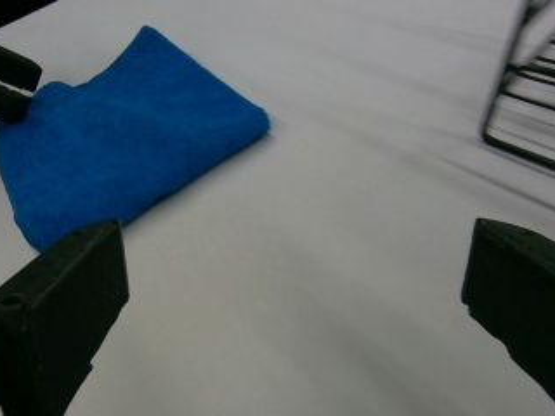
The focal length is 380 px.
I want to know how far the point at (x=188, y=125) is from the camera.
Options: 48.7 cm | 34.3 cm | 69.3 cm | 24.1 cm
24.1 cm
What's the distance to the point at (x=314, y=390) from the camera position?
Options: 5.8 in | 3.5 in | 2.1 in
5.8 in
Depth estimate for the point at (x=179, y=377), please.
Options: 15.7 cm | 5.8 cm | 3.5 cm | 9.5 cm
15.7 cm
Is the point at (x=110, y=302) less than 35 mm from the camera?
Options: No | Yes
No
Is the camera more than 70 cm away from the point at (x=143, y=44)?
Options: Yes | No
No
